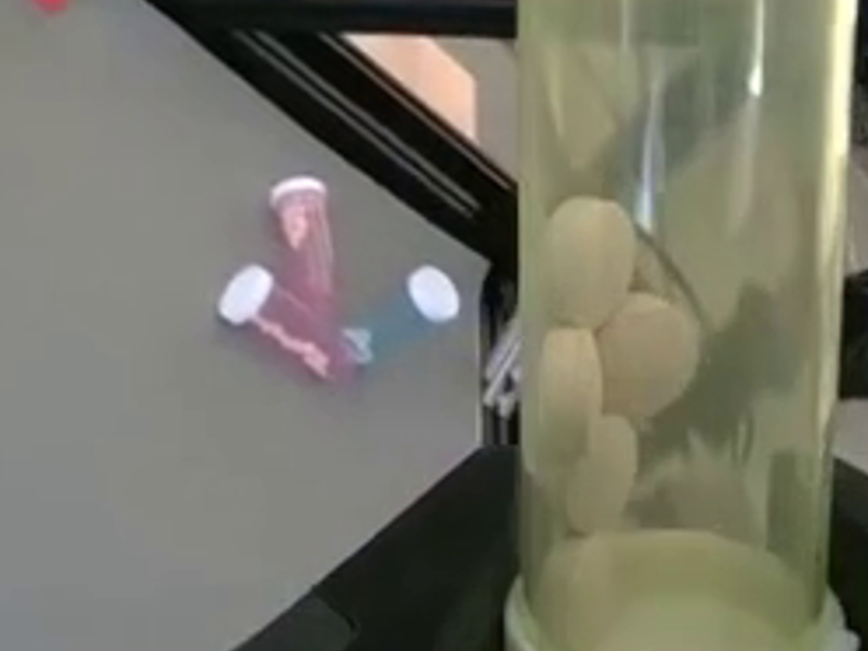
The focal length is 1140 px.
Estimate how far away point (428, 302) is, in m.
0.518
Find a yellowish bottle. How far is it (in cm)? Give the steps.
Position in the image: (680, 257)
Opposite edges: (524, 336), (843, 338)
Apparent size = √((843 − 524)² + (338 − 336)²) = 319 px
Real size ≈ 2.2 cm
Depth = focal length × real size / apparent size = 1140 × 2.2 / 319 = 7.9 cm
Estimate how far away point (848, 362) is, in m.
0.758
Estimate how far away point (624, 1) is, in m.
0.073
